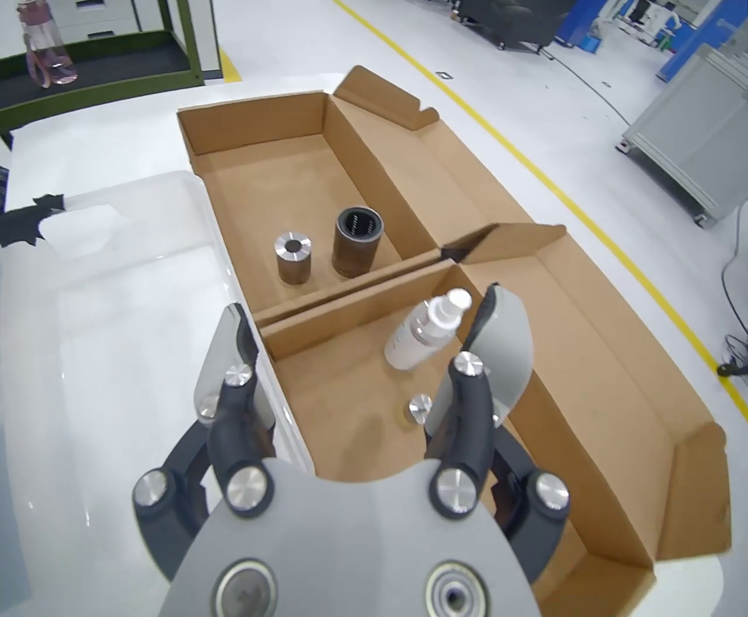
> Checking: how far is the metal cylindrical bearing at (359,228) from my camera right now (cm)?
That's 32.4 cm.
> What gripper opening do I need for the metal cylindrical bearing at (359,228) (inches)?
1.9 in or so.
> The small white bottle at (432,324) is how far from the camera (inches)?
Looks like 8.3 in.
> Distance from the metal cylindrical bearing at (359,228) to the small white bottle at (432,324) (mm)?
162 mm
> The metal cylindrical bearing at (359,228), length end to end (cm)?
Somewhere around 8.4 cm.
